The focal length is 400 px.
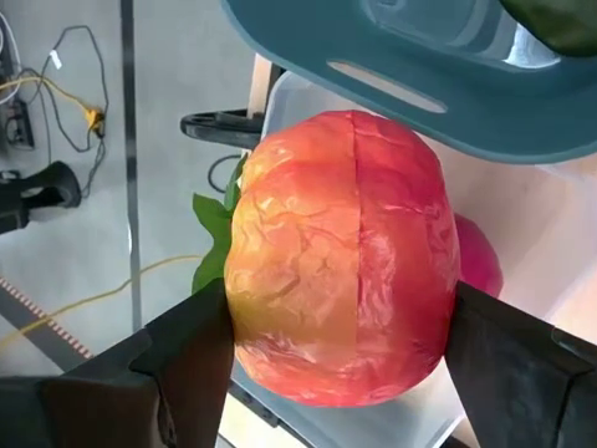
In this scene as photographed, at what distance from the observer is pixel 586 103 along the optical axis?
12.0 cm

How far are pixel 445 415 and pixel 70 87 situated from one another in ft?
6.791

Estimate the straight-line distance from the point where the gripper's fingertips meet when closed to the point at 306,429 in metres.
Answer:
0.155

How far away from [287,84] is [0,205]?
2222 millimetres

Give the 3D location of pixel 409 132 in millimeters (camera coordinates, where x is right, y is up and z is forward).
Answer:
(28, 23, 103)

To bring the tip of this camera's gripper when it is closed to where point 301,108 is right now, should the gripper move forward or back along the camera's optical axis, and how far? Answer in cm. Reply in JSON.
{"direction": "forward", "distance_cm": 5.5}

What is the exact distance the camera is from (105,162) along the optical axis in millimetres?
1841

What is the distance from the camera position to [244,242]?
9.2cm

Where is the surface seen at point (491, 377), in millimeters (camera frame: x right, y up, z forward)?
(38, -30, 79)

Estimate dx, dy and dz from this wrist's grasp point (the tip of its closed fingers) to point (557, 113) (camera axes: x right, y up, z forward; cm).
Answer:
(7.0, 5.5, 1.5)

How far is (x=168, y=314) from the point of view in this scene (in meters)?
0.082

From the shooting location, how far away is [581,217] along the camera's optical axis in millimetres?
172

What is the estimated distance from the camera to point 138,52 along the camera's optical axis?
147.7cm

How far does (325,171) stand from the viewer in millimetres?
91

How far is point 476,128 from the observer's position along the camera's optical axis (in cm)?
12.2

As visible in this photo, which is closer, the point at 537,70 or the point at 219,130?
the point at 537,70

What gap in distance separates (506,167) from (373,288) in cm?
13.2

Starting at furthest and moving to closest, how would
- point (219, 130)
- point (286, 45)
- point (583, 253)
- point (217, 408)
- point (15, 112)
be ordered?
point (15, 112), point (219, 130), point (583, 253), point (286, 45), point (217, 408)

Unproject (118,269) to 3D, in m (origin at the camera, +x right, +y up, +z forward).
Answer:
(-0.938, -0.237, 2.096)

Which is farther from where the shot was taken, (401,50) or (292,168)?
(401,50)

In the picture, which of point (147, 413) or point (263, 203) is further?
point (263, 203)

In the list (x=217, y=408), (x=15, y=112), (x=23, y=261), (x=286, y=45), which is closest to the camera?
(x=217, y=408)

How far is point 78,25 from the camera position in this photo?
1.616 meters

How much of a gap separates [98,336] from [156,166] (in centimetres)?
145.9

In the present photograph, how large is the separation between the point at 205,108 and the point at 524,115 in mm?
1365

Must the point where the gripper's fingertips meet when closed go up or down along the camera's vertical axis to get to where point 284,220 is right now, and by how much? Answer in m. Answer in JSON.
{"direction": "up", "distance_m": 0.021}
